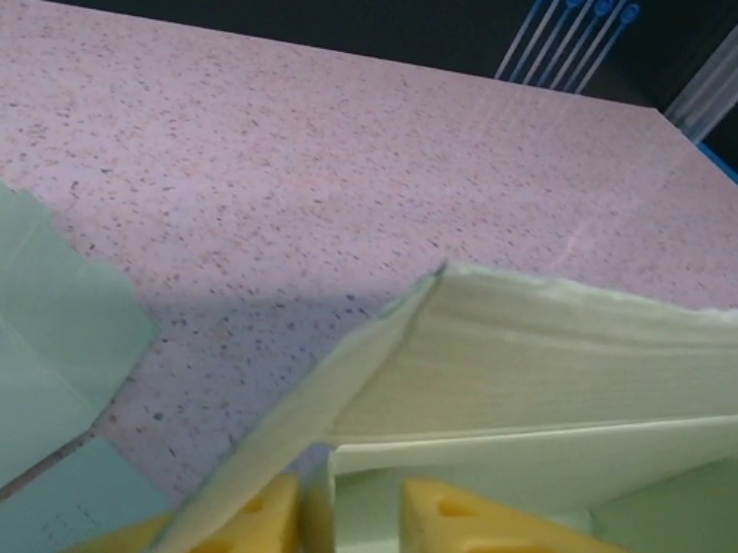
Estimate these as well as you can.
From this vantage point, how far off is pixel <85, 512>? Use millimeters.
About 171 mm from the camera.

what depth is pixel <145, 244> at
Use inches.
Roughly 10.0 in from the viewpoint.

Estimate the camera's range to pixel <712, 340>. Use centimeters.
It's 8.4 cm away.

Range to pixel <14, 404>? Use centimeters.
Roughly 18.5 cm from the viewpoint.

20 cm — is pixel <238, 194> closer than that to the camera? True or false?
false

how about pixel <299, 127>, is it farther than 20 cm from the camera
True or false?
true

